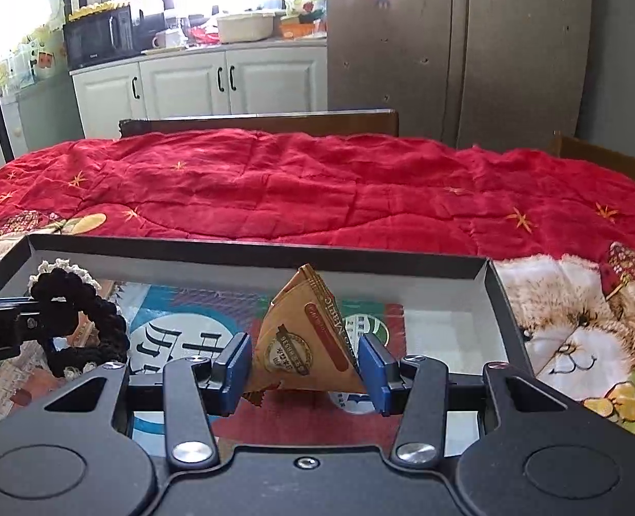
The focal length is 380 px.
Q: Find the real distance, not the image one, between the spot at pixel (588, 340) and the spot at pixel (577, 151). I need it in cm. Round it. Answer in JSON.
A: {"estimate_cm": 41}
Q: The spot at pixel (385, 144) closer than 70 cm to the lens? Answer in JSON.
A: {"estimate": true}
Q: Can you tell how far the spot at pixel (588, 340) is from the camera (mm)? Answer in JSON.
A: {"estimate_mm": 193}
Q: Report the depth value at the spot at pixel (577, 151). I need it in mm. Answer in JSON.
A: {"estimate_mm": 467}
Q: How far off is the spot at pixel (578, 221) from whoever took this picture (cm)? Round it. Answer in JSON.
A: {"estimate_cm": 29}
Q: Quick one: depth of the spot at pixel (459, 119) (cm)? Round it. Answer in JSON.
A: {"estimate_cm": 116}
